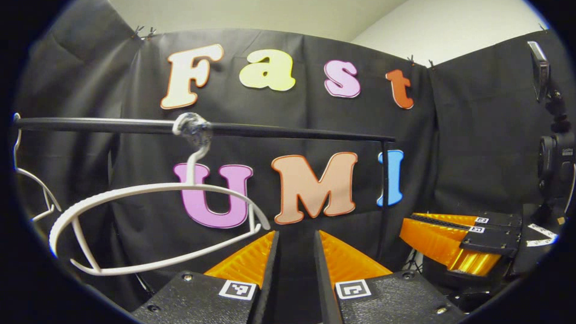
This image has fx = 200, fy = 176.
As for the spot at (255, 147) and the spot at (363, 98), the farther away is the spot at (363, 98).
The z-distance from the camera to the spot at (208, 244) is 597 millimeters.
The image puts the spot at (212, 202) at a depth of 607 millimeters.
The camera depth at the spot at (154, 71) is 567 millimeters.
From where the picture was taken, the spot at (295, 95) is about 640 millimeters away.
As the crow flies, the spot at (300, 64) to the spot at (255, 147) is 412 millimeters.
